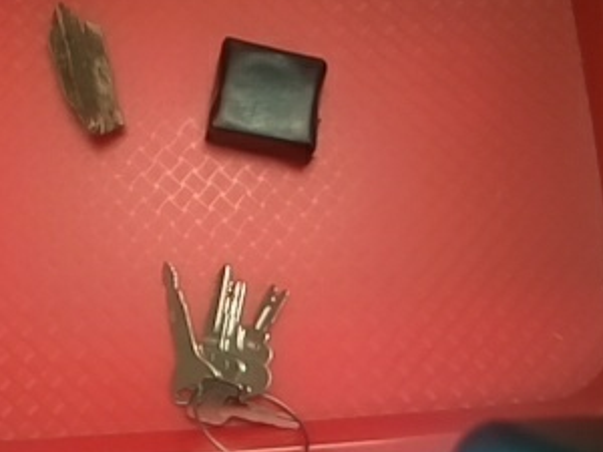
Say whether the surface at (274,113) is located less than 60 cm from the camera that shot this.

Yes

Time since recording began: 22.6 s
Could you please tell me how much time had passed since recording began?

22.6 seconds had passed since recording began.

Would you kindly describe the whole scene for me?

A red surface with a woven-looking texture holds a bunch of metal keys on a ring, a black square object and a small, rough brown piece that looks like wood or bark. Part of a dark, blurry shape is visible in the bottom right corner.

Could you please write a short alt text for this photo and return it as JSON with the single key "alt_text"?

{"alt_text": "A bunch of keys on a ring, a black square object and a small brown piece on a red textured surface"}

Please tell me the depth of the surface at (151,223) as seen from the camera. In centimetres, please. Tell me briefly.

I'd say 29.1 cm.

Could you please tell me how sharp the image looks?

Somewhat soft and blurry.

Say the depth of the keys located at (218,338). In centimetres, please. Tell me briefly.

About 28.1 cm.

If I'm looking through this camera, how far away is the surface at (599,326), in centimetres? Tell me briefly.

It's 31.5 cm away.

